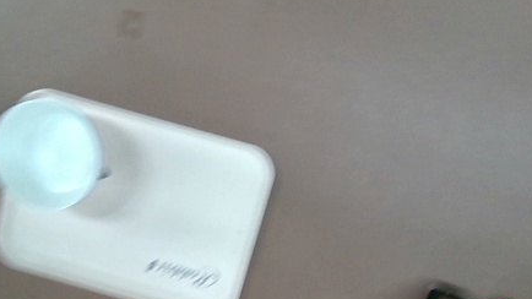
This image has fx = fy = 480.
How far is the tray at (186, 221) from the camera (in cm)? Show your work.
Actual size: about 22.8 cm
Edge pixels: (106, 295), (154, 119)
Apparent size = sqrt((154 - 106)^2 + (295 - 119)^2) = 182 px
Distance = focal length * actual size / apparent size = 480 * 22.8 / 182 = 60.1 cm
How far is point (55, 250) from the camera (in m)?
0.591
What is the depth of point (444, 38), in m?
0.516
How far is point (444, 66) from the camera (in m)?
0.522
